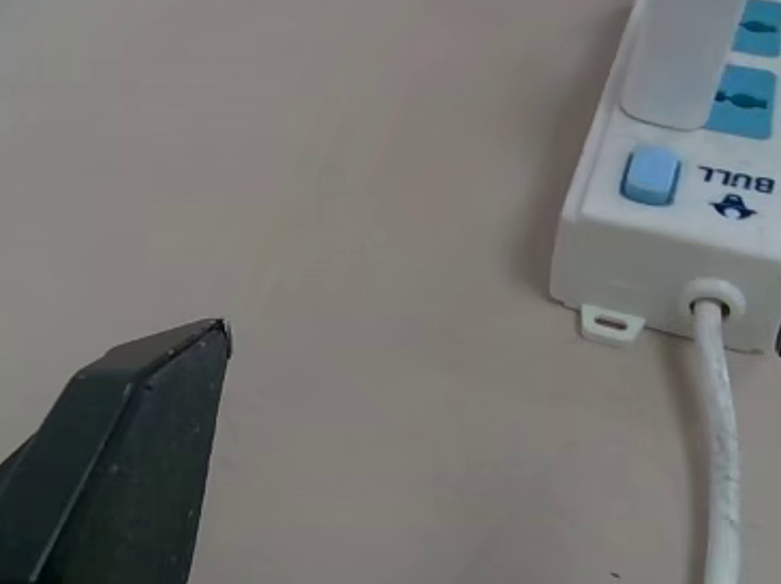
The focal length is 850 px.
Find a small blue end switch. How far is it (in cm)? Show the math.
Pixel: (651, 176)
Opposite edges: (626, 168), (678, 181)
Size in the image = sqrt((678 - 626)**2 + (181 - 168)**2) = 54 px
Actual size ~ 1.2 cm
Depth = focal length * actual size / size in the image = 850 * 1.2 / 54 = 18.9 cm
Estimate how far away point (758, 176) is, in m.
0.20
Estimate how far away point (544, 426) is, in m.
0.19
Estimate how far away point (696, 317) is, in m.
0.20
